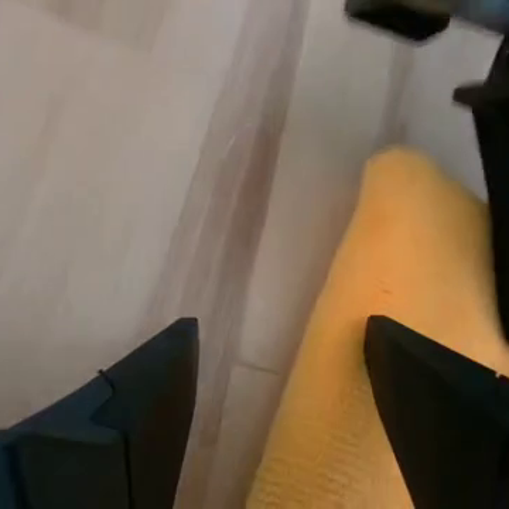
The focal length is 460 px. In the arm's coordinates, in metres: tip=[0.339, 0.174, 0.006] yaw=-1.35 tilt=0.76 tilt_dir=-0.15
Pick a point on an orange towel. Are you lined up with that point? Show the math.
Orange towel: pixel (412, 266)
Where the gripper would land, going straight down: (252, 345)
Gap right in the image ≈ 0.045 m
Gap up in the image ≈ 0.024 m
Image right, in the arm's axes = (cos(yaw), sin(yaw)) = (cos(-1.35), sin(-1.35)) = (0.219, -0.976)
Image up, in the arm's axes = (-sin(yaw), cos(yaw)) = (0.976, 0.219)
Move = gap right × image right + gap up × image up = 0.045 × (0.219, -0.976) + 0.024 × (0.976, 0.219) = (0.033, -0.039) m
Goal = tip + move = (0.339, 0.174) + (0.033, -0.039) = (0.372, 0.135) m
Length of the move = √(0.033² + (-0.039)²) = 0.051 m
Lined up (within 0.02 m)? 0.051 ≥ 0.02, so no
